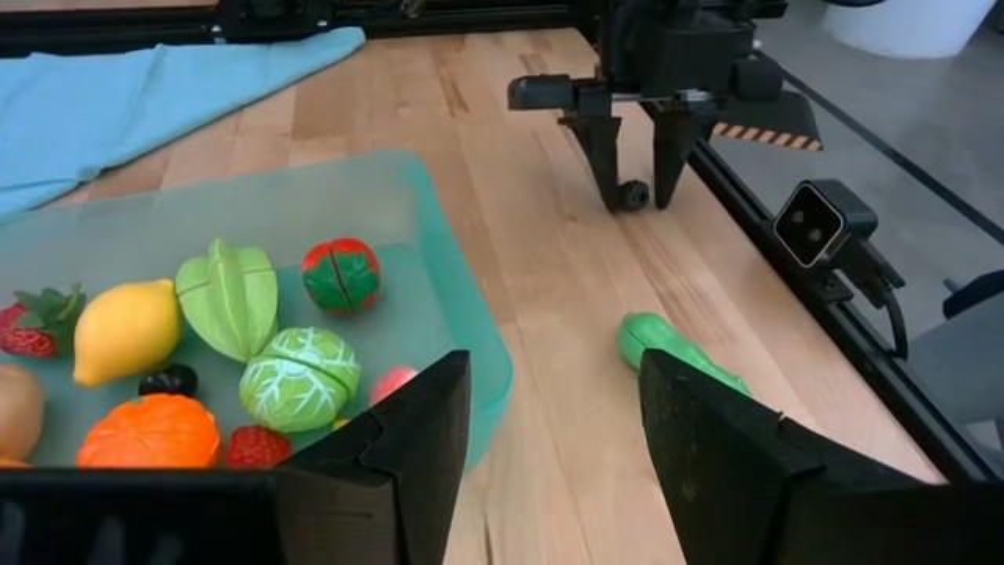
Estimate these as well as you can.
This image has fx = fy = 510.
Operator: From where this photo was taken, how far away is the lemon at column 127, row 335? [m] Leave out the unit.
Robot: 0.250
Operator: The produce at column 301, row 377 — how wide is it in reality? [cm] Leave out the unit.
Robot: 5.0
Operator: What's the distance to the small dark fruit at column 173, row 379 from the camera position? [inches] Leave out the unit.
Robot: 9.7
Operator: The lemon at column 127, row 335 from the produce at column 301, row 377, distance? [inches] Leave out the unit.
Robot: 4.0
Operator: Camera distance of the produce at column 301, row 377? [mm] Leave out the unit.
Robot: 228
